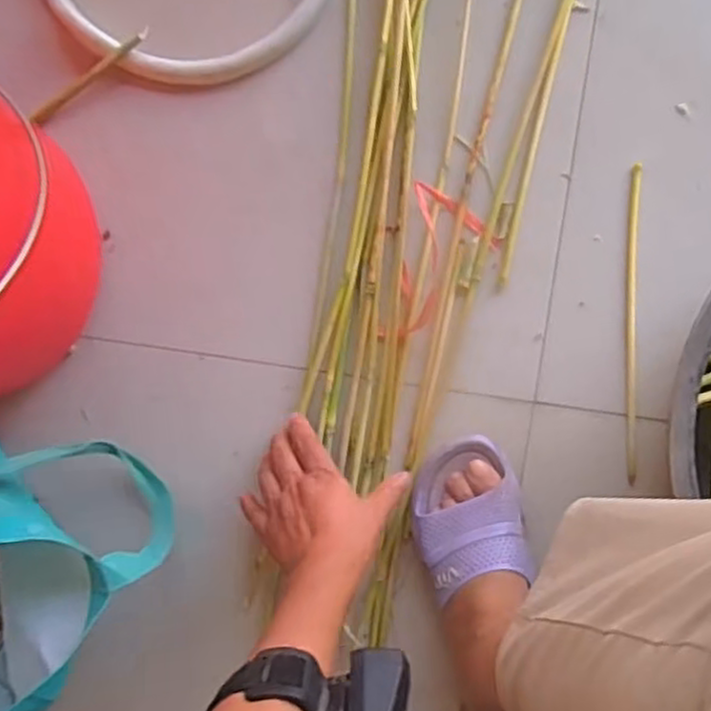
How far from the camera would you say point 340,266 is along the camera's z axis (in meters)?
0.640

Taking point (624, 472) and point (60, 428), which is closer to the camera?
point (624, 472)

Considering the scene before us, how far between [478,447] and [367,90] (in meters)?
0.310

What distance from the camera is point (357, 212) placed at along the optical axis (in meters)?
0.632

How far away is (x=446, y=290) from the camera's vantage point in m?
0.628

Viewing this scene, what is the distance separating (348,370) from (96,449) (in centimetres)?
21.6

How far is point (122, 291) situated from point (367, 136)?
0.814ft

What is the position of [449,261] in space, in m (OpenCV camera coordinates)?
(0.084, -0.078, 0.626)

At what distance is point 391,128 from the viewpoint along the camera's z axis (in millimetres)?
627

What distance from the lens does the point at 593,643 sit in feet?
1.022

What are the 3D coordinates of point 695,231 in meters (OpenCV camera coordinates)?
(0.293, -0.105, 0.607)

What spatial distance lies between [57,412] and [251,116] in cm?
30.4

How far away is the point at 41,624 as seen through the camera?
56.3cm

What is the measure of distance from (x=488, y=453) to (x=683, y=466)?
0.173 meters

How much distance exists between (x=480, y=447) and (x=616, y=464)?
12.4 centimetres

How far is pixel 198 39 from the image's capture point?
2.150 feet

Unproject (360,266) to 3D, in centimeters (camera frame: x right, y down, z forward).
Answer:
(0.9, -7.2, 63.1)

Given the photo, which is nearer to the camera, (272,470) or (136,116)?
(272,470)

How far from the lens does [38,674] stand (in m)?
0.553

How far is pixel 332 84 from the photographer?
64.1 centimetres
